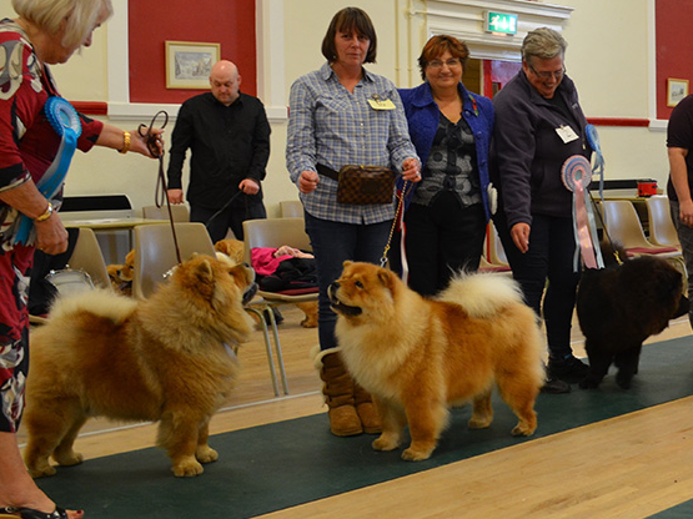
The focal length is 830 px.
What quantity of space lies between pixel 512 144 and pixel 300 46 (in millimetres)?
4250

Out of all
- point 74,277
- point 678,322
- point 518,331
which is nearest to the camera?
point 518,331

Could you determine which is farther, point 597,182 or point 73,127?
point 597,182

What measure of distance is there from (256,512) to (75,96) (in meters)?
4.89

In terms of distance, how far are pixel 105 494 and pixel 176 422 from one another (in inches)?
11.9

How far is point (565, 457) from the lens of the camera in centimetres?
288

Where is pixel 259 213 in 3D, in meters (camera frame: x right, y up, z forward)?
(-0.58, 0.30, 5.47)

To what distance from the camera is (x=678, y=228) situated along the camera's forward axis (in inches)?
176

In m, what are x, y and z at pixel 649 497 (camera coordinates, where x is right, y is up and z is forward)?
(0.90, -0.71, 2.45)

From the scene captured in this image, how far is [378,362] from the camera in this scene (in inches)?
112

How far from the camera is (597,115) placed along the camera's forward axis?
10.2m

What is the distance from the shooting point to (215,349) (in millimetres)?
2737

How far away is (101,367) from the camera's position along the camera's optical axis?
2.65m

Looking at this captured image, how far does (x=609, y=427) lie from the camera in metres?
3.25

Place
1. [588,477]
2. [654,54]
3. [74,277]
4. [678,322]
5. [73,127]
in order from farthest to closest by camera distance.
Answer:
[654,54], [678,322], [74,277], [588,477], [73,127]

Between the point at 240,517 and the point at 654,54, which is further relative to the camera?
the point at 654,54

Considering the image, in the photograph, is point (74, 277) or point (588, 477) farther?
point (74, 277)

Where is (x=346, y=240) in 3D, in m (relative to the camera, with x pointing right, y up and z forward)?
(0.00, 0.08, 3.26)

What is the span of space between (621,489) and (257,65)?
566cm

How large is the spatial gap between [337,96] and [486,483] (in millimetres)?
1541

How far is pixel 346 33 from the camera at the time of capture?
10.3 ft

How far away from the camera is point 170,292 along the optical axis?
9.05 ft

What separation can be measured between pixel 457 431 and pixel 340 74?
149 centimetres
